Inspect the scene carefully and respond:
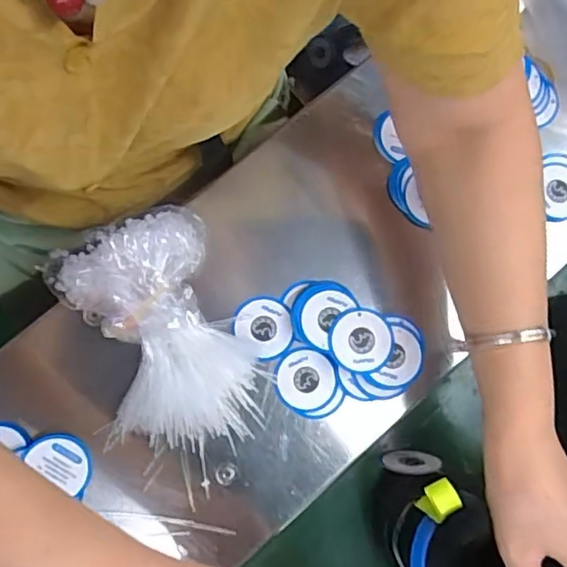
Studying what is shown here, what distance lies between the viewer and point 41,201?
48.8 cm

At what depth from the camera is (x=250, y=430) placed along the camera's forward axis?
446mm

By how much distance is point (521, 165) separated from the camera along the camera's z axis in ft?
1.213

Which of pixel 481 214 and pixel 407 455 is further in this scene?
pixel 407 455

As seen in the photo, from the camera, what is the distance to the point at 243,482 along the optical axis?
0.444m

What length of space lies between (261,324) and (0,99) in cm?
24.0

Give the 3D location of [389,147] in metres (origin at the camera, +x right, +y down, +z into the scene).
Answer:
(0.086, -0.110, 0.479)

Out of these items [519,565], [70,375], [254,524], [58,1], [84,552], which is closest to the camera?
[58,1]

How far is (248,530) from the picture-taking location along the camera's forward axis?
0.441 meters

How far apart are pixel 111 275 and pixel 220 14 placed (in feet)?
0.653

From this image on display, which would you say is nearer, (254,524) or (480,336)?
(480,336)

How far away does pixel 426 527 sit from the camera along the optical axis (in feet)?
1.308

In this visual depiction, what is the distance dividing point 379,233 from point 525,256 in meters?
0.195

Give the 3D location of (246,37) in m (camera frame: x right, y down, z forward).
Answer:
(-0.019, -0.126, 0.303)

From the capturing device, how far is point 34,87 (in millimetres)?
305

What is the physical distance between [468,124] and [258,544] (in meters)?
0.329

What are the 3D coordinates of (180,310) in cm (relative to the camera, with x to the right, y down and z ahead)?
(-7.5, 1.9, 43.2)

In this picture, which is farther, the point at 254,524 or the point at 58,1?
the point at 254,524

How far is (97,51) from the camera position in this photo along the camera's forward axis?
1.030 ft

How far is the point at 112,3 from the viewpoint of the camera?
0.271 m

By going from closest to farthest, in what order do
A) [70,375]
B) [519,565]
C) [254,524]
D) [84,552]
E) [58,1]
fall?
[58,1]
[84,552]
[519,565]
[254,524]
[70,375]

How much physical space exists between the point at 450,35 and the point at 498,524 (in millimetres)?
287

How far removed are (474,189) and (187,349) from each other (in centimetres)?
22.6
